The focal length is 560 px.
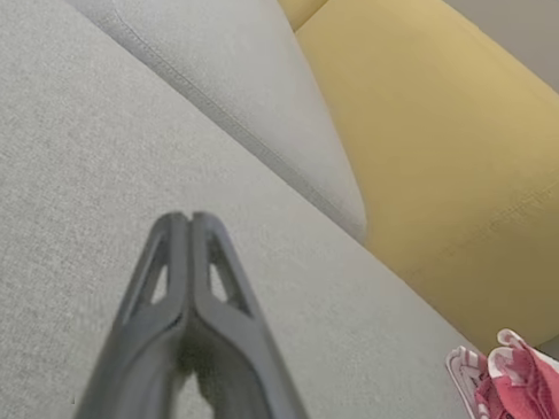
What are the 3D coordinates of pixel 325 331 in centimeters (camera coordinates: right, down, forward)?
(3.1, 8.7, 41.8)

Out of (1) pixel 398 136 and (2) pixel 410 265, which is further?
(1) pixel 398 136

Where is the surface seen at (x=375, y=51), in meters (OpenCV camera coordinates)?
(0.220, -0.370, 1.341)

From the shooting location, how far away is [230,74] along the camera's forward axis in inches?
29.77

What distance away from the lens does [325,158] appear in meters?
0.882

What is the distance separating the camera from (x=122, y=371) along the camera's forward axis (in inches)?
2.68

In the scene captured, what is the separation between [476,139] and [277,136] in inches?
13.87

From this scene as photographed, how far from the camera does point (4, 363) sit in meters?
0.204

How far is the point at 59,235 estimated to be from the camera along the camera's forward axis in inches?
10.24

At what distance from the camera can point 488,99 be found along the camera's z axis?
3.267 ft

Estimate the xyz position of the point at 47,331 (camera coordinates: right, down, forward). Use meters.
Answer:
(-0.097, 0.052, 0.227)

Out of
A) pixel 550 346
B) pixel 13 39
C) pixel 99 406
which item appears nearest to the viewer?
pixel 99 406

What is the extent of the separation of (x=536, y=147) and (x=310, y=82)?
1.408 feet

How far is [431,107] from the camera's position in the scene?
1.078 meters

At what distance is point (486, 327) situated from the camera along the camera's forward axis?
3.150ft

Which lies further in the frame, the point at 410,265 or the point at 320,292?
the point at 410,265

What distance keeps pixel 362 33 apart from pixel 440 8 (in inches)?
7.40

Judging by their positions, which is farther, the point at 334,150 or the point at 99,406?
the point at 334,150

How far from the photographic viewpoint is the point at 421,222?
0.917 metres

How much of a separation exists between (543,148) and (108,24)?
63.4 cm

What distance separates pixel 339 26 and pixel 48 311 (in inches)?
57.28

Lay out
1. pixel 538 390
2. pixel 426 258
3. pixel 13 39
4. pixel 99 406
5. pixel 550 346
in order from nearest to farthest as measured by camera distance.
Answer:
pixel 99 406
pixel 13 39
pixel 538 390
pixel 426 258
pixel 550 346

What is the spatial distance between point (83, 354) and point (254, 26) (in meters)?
0.846
